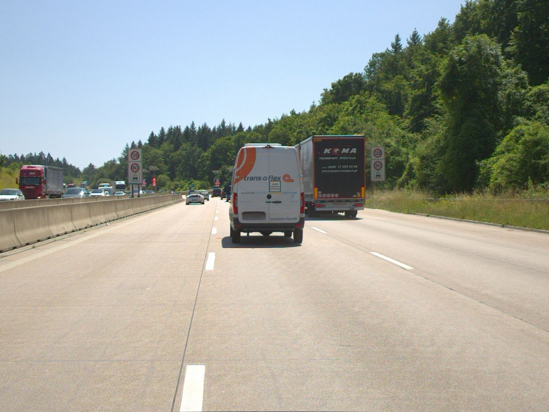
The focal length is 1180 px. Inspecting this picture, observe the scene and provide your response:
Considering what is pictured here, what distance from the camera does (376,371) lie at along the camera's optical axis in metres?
9.79

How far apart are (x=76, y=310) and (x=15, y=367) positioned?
15.1 ft

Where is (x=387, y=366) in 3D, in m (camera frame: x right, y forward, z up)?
(0.96, 9.98, -1.35)

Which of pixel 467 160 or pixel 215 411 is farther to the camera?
pixel 467 160

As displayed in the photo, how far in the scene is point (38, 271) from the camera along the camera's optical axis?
68.7 ft

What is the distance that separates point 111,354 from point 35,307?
4362 millimetres

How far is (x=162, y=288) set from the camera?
1738 centimetres

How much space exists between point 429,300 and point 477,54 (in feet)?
195

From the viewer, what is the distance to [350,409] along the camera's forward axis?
8092 millimetres

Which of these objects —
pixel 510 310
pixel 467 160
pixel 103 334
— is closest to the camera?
pixel 103 334

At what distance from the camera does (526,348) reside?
36.3ft

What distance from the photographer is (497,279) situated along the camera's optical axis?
62.7ft

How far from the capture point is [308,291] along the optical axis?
56.1 ft

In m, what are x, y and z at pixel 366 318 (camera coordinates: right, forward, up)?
(1.06, 13.58, -1.29)

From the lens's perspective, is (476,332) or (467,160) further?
(467,160)

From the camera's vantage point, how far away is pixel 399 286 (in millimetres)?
17716

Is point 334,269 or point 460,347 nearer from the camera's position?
point 460,347

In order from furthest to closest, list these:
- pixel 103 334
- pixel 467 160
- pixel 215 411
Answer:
pixel 467 160 → pixel 103 334 → pixel 215 411

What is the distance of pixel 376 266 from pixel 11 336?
447 inches

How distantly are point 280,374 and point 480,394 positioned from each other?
1685mm

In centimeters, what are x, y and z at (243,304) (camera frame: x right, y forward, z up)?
(-39, 1507, -126)

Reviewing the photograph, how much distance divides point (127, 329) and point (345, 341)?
2.44 meters

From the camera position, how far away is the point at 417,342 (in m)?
11.5
